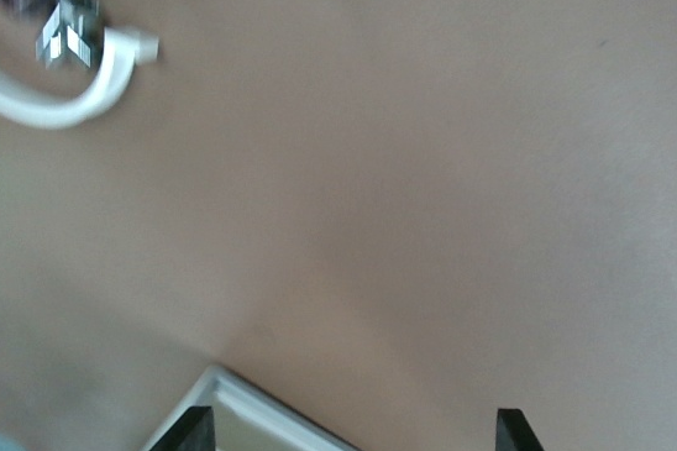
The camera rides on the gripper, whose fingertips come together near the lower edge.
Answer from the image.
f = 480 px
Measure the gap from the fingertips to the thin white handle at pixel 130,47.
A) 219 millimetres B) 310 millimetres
B

